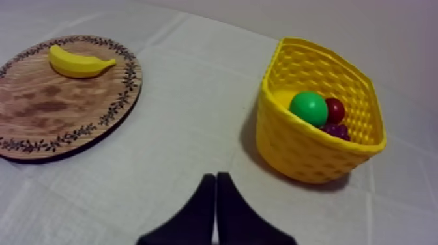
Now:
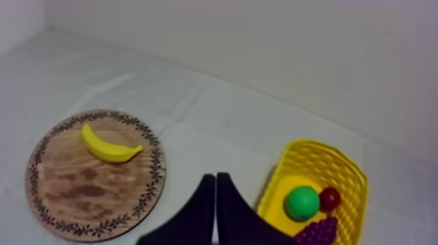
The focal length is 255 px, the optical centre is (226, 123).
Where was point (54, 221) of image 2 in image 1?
[1, 141]
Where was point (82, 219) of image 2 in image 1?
[36, 135]
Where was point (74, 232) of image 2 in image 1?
[24, 149]
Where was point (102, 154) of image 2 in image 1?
[69, 65]
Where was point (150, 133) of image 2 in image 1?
[125, 50]
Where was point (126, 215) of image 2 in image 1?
[91, 125]
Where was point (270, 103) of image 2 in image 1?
[252, 35]
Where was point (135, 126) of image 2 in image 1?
[108, 45]
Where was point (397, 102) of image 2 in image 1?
[381, 33]
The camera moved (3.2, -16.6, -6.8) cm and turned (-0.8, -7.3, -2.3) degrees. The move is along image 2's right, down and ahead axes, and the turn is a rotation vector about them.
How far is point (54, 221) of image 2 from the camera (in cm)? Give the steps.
Match in image 1: (1, 141)
Lens distortion: too large to triangulate
Depth by eye ≈ 35.0 cm
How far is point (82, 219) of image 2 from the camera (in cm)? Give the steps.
Match in image 1: (36, 135)
Lens distortion: too large to triangulate
Depth by eye ≈ 36.9 cm
